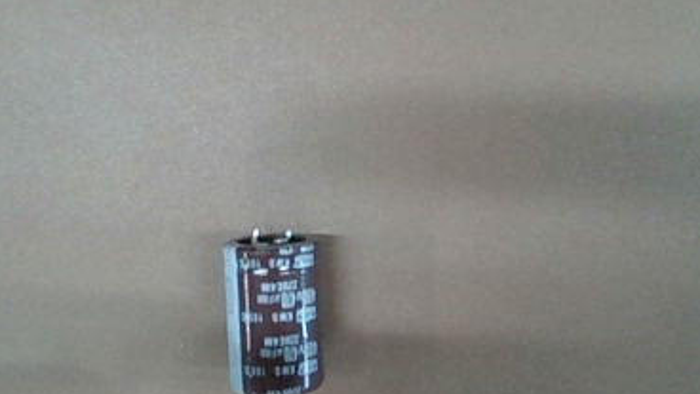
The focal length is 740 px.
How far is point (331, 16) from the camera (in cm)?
23.5
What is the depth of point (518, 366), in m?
0.239
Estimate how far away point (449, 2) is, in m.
0.231
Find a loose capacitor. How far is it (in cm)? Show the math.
Location: (274, 316)
Edge pixels: (227, 316), (318, 313)
Apparent size = √((318 - 227)² + (316 - 313)²) = 91 px
Physical size ≈ 2.7 cm
Depth = focal length · physical size / apparent size = 740 · 2.7 / 91 = 22.0 cm
